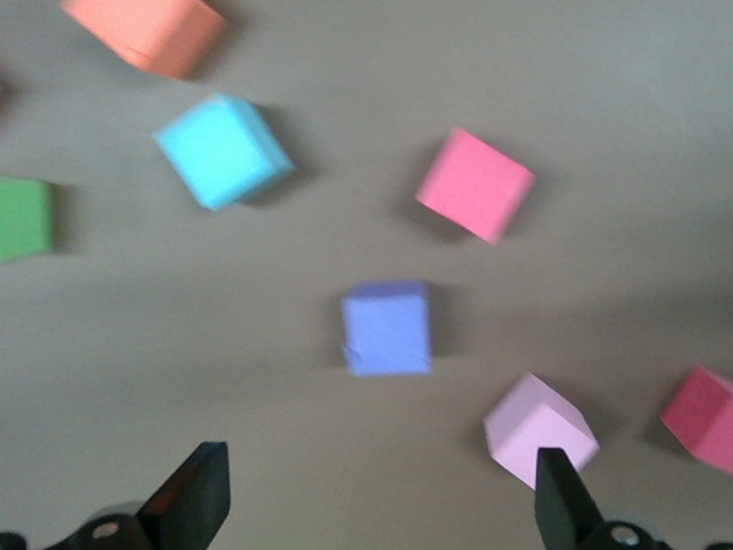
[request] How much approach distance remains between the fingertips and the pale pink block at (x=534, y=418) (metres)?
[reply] 0.241 m.
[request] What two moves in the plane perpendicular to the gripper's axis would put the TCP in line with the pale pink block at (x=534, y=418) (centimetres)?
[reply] 10.2 cm right, 7.2 cm down.
